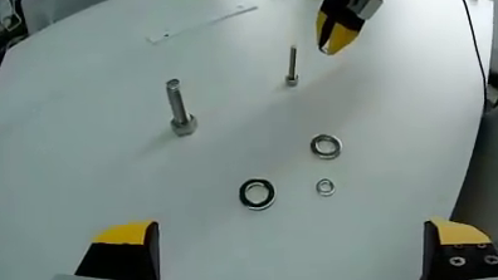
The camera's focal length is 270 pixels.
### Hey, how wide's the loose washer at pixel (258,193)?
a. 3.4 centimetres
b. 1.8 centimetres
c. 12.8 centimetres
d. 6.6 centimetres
a. 3.4 centimetres

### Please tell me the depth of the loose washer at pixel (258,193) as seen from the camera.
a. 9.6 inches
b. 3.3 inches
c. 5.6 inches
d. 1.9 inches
a. 9.6 inches

